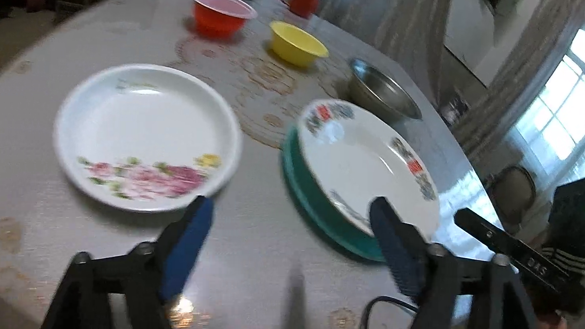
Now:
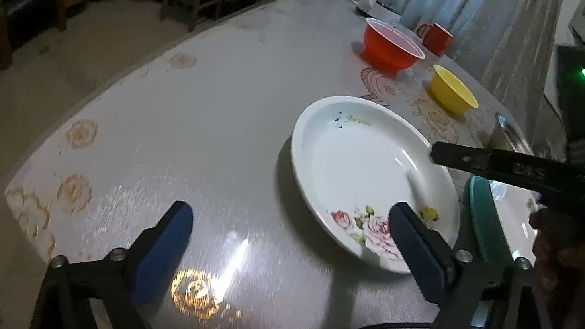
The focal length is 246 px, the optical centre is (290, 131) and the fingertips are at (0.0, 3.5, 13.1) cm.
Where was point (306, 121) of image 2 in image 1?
[79, 93]
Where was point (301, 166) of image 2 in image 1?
[64, 133]
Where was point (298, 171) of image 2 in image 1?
[60, 138]
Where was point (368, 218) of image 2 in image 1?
[129, 167]
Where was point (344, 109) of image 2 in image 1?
[125, 76]
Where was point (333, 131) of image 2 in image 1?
[113, 97]
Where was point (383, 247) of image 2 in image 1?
[138, 192]
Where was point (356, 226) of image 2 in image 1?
[114, 175]
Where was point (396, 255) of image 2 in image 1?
[151, 198]
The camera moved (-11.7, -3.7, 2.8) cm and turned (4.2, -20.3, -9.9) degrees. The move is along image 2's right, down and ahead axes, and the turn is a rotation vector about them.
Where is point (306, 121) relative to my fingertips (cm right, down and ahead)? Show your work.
Same point in image 1: (79, 93)
Lens distortion: too large to triangulate
Depth by eye ~ 17.0 cm
Right of the camera = (x - centre x) * depth / focal length = (306 - 290) * 17.0 / 246 = 1.1 cm
Down from the camera = (y - centre y) * depth / focal length = (121 - 131) * 17.0 / 246 = -0.7 cm
From the fingertips = (right, down, depth) - fingertips = (1.1, -0.7, 17.0) - (0.0, 3.5, 13.1) = (1.1, -4.2, 3.9) cm
Would the fingertips close on that exact spot? no
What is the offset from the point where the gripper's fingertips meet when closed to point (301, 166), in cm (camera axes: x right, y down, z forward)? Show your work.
Same point in image 1: (64, 133)
Lens distortion: too large to triangulate
Depth by eye ~ 14.3 cm
Right of the camera = (x - centre x) * depth / focal length = (301 - 290) * 14.3 / 246 = 0.6 cm
Down from the camera = (y - centre y) * depth / focal length = (166 - 131) * 14.3 / 246 = 2.0 cm
From the fingertips = (right, down, depth) - fingertips = (0.6, 2.0, 14.3) - (0.0, 3.5, 13.1) = (0.6, -1.5, 1.2) cm
Would the fingertips close on that exact spot? no
